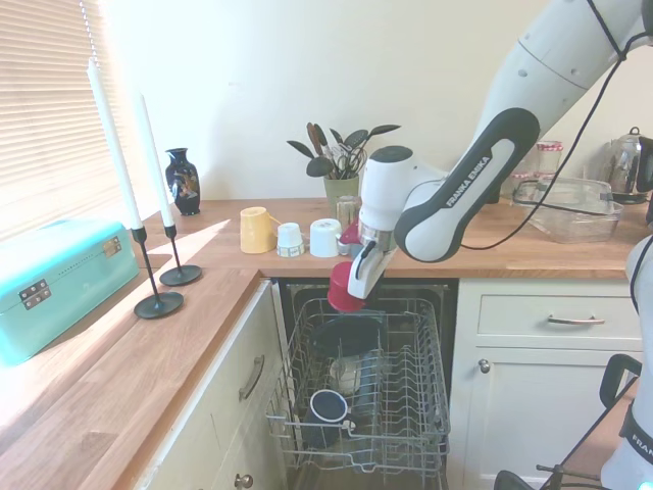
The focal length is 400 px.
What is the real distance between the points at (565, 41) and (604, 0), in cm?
4.7
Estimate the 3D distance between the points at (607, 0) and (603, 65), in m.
0.069
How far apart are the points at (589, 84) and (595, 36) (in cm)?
6.0
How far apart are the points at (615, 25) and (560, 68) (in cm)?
6.1
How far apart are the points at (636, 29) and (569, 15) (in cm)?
6.9
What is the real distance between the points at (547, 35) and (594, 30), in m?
0.045
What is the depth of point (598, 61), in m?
0.458
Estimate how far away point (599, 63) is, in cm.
46.1
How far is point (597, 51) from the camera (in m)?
0.449
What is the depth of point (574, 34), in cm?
44.5
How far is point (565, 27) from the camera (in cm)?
44.8
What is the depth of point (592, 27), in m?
0.437
